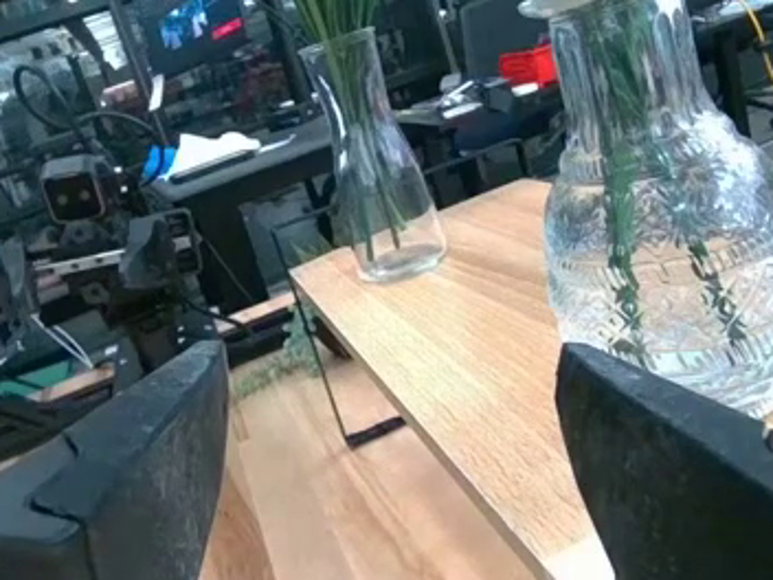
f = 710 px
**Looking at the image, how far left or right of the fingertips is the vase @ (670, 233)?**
right by 8.2 centimetres

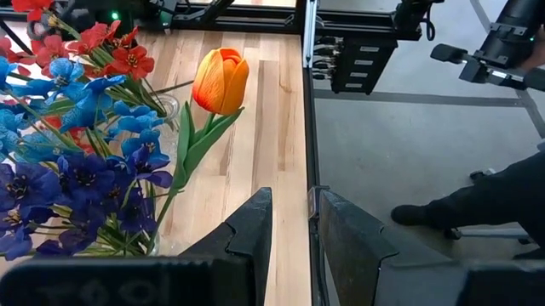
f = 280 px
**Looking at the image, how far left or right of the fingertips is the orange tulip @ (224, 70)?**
left by 4.1 centimetres

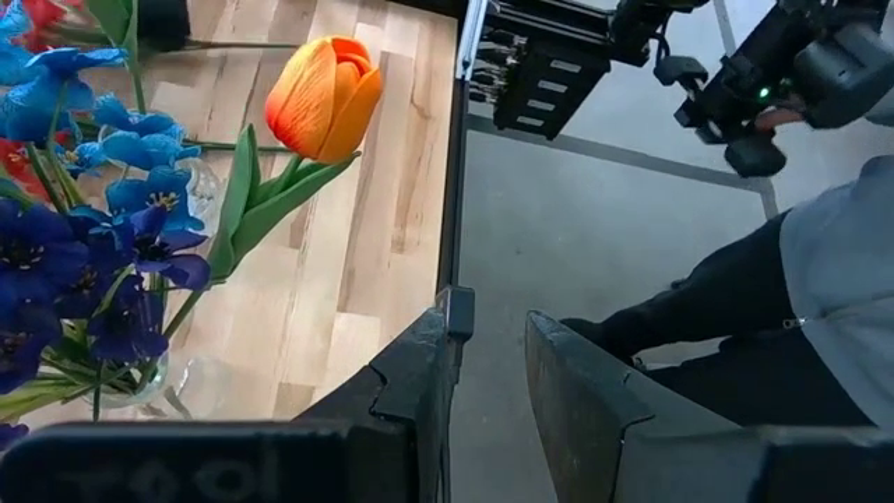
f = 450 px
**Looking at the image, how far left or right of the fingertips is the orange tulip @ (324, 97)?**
left by 5.1 centimetres

